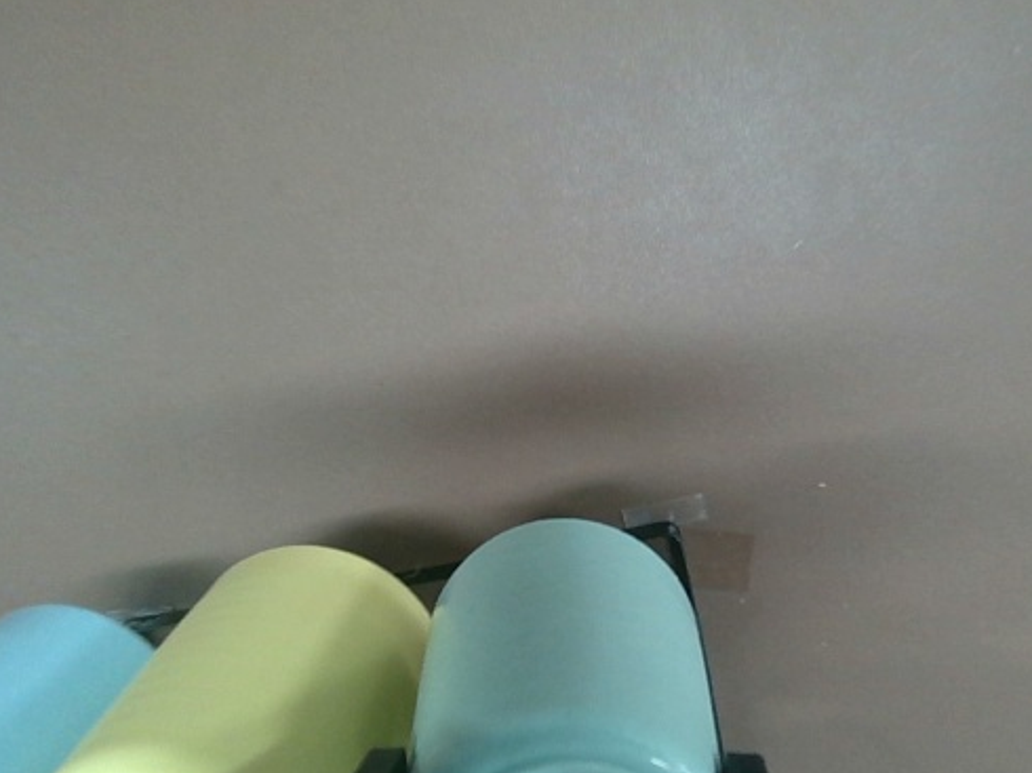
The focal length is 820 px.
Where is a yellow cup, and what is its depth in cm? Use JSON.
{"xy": [243, 717], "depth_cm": 16.9}
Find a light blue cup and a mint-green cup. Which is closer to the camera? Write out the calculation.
Light blue cup: pixel (20, 717), depth ≈ 18.7 cm
Mint-green cup: pixel (559, 755), depth ≈ 13.2 cm
Comparison: 13.2 < 18.7
Answer: mint-green cup
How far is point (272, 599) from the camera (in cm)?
20.2
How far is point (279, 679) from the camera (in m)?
0.180
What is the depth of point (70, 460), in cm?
29.6
